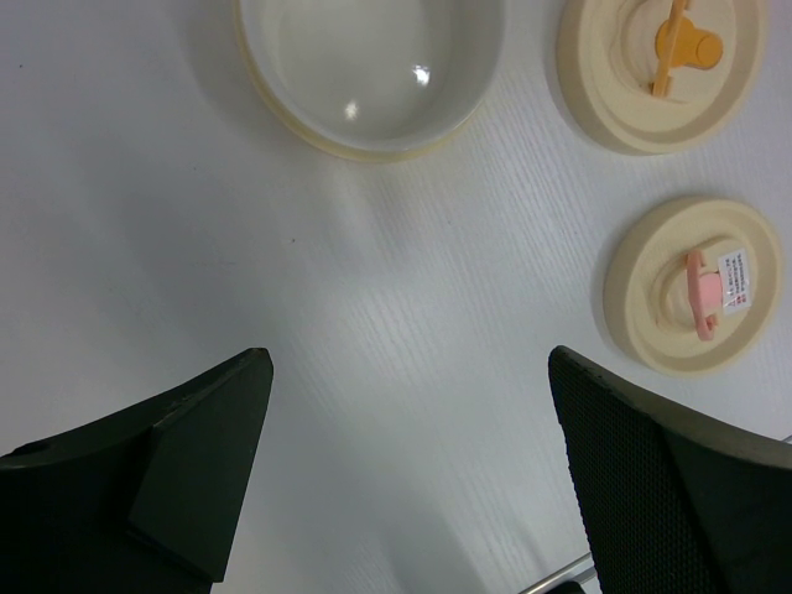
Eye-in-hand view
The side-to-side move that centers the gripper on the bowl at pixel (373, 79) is 0.7 inches left.
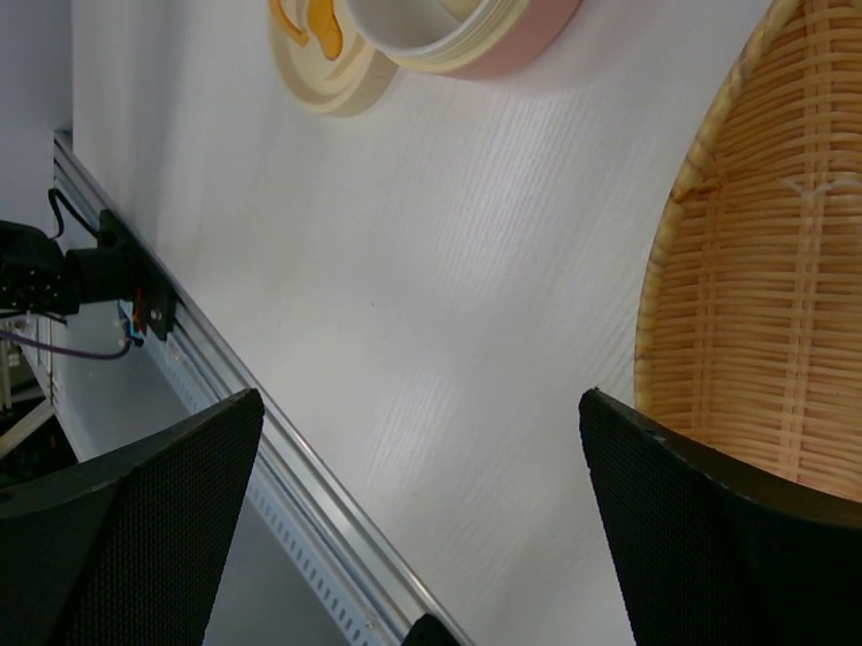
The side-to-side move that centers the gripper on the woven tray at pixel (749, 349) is 5.0 inches right.
